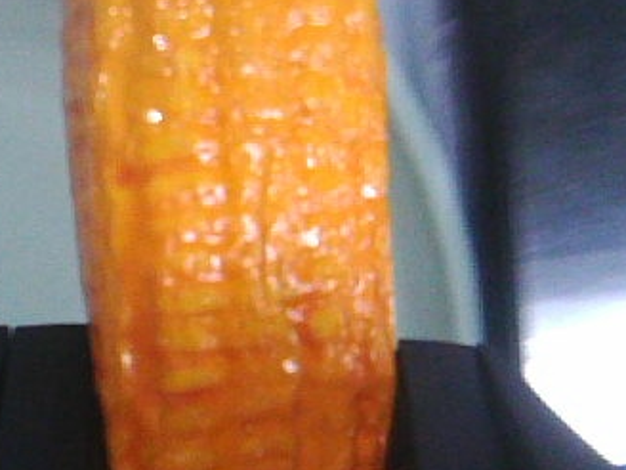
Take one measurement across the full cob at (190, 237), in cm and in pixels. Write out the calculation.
Real span ≈ 3.3 cm
Opposite edges: (79, 241), (390, 230)
Apparent span = √((390 - 79)² + (241 - 230)²) = 311 px
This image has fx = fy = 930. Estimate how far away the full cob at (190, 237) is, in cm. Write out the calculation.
Depth = focal length · real span / apparent span = 930 · 3.3 / 311 = 9.9 cm
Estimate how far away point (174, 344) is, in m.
0.09
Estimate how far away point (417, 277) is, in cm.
17.9
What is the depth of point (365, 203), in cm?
9.7
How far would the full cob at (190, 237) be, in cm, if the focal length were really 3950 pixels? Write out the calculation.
Depth = focal length · real span / apparent span = 3950 · 3.3 / 311 = 41.9 cm
